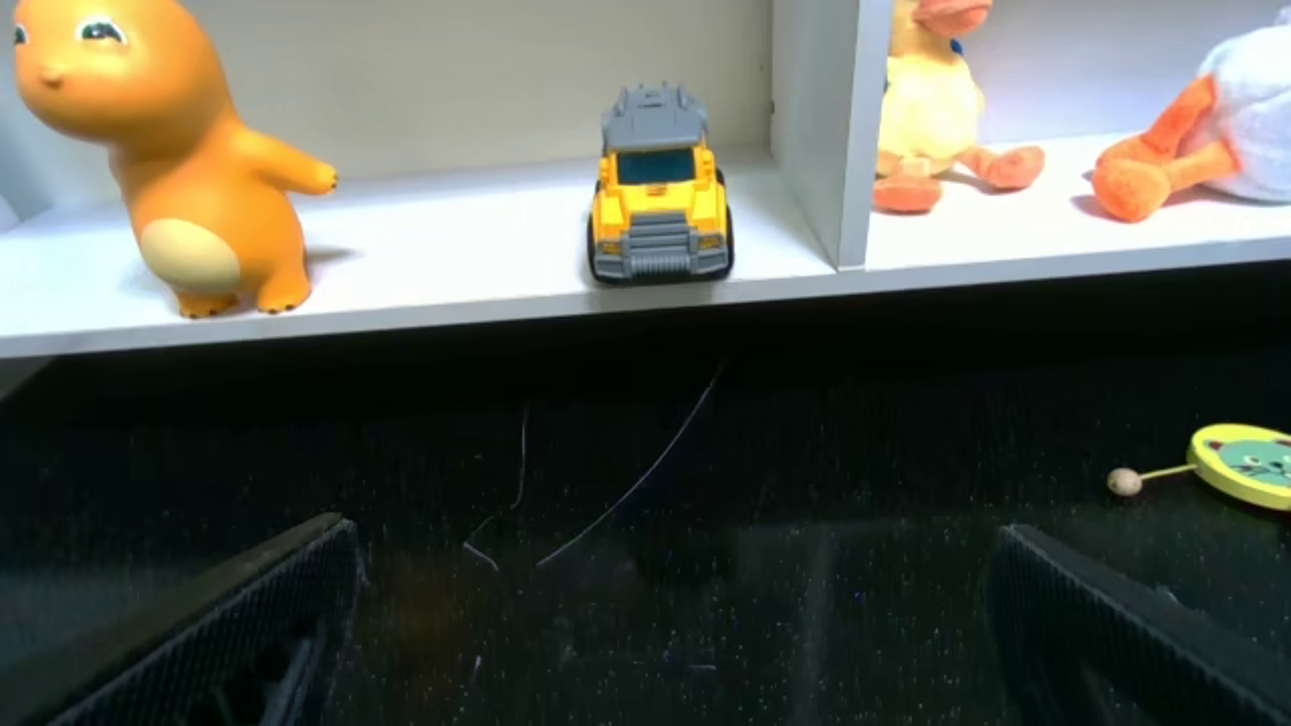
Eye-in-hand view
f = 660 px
Input: If the aim is to nudge the yellow plastic toy truck so it ends up further from the duck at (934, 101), should the gripper contact the yellow plastic toy truck on its left or right side from the camera's perspective?
Output: right
Input: With the camera looking straight north, which compass direction, west or east, leads from the duck toward the yellow plastic toy truck?
Output: west
Input: In a top-to-bottom list of what's in the photo, would the yellow plastic toy truck be placed ahead of the duck?
Output: no
